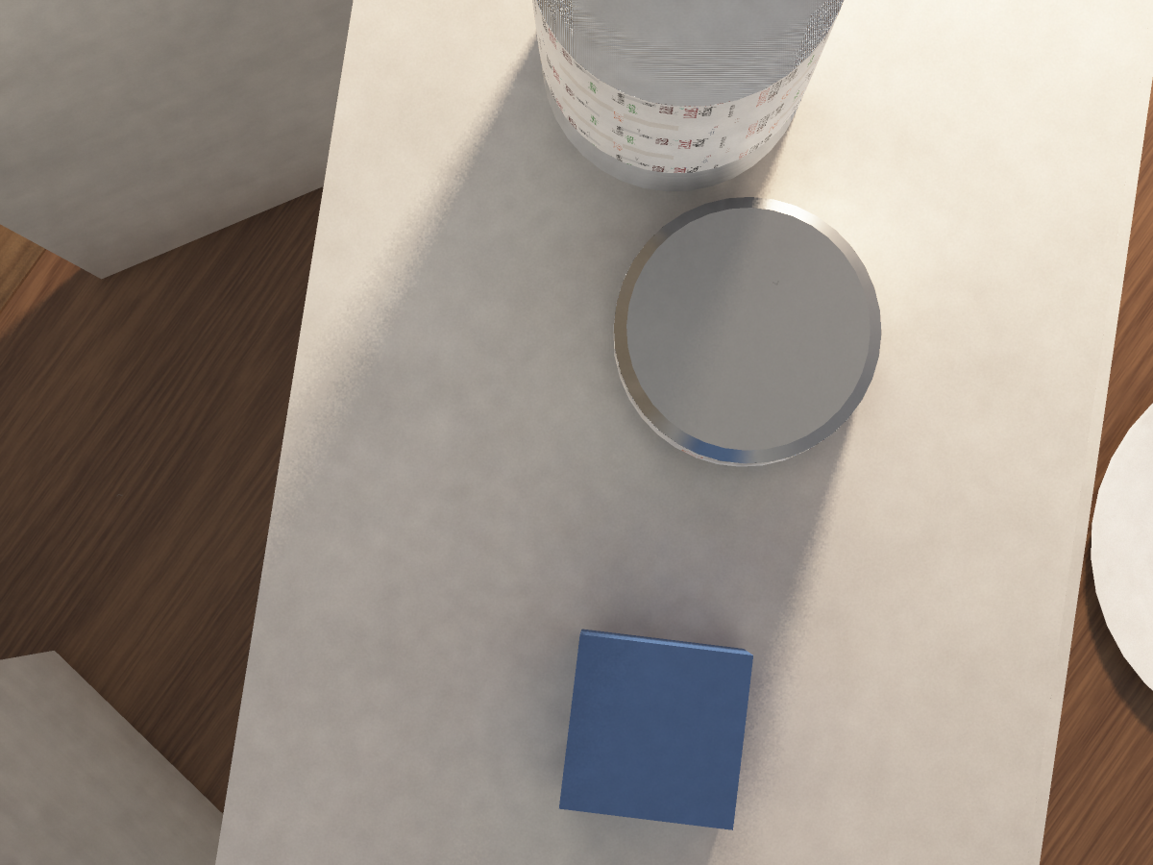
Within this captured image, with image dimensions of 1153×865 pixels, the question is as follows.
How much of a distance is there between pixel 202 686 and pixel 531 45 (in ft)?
2.26

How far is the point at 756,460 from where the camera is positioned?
0.78 metres

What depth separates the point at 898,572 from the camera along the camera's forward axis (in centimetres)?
80.5

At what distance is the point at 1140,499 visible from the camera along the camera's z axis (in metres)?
1.40

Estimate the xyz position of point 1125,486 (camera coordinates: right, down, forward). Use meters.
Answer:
(0.312, 0.031, 1.394)

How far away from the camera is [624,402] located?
31.86 inches

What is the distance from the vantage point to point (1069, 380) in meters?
0.81

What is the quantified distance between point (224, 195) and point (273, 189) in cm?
4.5

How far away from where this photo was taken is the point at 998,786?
80.1 centimetres

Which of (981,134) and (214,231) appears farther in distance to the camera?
(214,231)

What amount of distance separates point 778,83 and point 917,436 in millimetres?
183

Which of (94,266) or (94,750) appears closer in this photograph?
(94,750)

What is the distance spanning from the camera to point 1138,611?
1.39 m

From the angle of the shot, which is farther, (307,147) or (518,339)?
(307,147)

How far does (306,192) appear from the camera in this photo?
1421mm

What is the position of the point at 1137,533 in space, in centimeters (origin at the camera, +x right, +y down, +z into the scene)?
(32.0, 5.8, 140.0)

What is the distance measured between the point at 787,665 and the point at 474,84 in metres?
0.22
